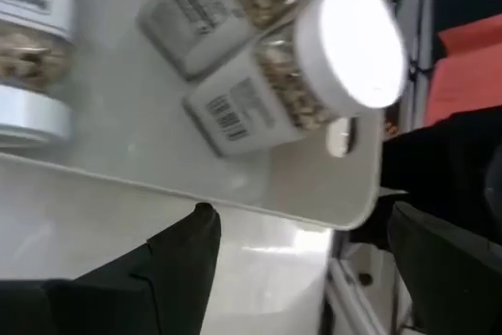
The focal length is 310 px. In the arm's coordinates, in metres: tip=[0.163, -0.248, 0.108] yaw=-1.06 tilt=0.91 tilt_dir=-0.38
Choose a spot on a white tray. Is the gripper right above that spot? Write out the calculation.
White tray: at (139, 146)
Spot straight below the gripper: (175, 218)
Offset right in the picture ≈ -0.022 m
Offset up in the picture ≈ 0.038 m
Picture right, in the arm's axes = (cos(yaw), sin(yaw)) = (cos(-1.06), sin(-1.06)) = (0.489, -0.872)
Picture up, in the arm's axes = (-sin(yaw), cos(yaw)) = (0.872, 0.489)
Move = offset right × picture right + offset up × picture up = -0.022 × (0.489, -0.872) + 0.038 × (0.872, 0.489) = (0.022, 0.038) m
New position = tip + move = (0.163, -0.248) + (0.022, 0.038) = (0.185, -0.210) m
Distance to move = √(0.022² + 0.038²) = 0.044 m
Lined up (within 0.02 m)? 0.044 ≥ 0.02, so no
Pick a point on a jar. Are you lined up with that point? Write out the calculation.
Jar: at (16, 19)
Spot straight below the gripper: (175, 218)
Offset right in the picture ≈ -0.079 m
Offset up in the picture ≈ 0.083 m
Picture right, in the arm's axes = (cos(yaw), sin(yaw)) = (cos(-1.06), sin(-1.06)) = (0.489, -0.872)
Picture up, in the arm's axes = (-sin(yaw), cos(yaw)) = (0.872, 0.489)
Move = offset right × picture right + offset up × picture up = -0.079 × (0.489, -0.872) + 0.083 × (0.872, 0.489) = (0.034, 0.109) m
New position = tip + move = (0.163, -0.248) + (0.034, 0.109) = (0.197, -0.139) m
Distance to move = √(0.034² + 0.109²) = 0.114 m
Lined up (within 0.02 m)? 0.114 ≥ 0.02, so no
